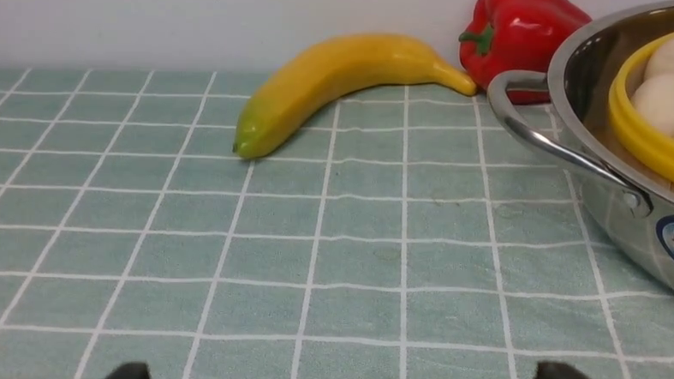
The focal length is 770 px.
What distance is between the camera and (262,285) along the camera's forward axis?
1.220 ft

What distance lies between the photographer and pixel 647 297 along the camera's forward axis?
36.4 centimetres

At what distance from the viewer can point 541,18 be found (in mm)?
490

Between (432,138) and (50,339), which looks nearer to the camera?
(50,339)

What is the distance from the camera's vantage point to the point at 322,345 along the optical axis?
0.338 meters

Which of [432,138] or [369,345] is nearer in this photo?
[369,345]

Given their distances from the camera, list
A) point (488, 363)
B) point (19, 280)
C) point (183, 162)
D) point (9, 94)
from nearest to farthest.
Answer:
point (488, 363), point (19, 280), point (183, 162), point (9, 94)

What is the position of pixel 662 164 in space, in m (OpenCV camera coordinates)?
(0.141, -0.011, 0.339)

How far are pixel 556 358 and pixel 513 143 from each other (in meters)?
0.184

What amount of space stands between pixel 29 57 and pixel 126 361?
33.2cm

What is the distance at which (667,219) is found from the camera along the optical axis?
12.58 inches

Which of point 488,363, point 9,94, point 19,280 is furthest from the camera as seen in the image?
point 9,94

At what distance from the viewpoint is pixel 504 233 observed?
407 millimetres

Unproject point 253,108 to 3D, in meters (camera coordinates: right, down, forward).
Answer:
(-0.050, -0.049, 0.466)

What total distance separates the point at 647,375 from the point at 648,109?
128 millimetres

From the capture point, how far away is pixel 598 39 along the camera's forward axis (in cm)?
44.7

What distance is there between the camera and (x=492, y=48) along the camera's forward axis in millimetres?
506

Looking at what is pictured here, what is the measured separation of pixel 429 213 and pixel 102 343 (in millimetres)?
184

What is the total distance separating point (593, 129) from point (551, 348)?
13.8 centimetres

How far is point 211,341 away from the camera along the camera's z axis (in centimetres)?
34.0

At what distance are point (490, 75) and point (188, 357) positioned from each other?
0.947ft

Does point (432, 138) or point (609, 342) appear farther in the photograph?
point (432, 138)

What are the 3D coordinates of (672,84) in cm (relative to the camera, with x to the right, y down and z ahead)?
(16.3, -5.1, 38.3)
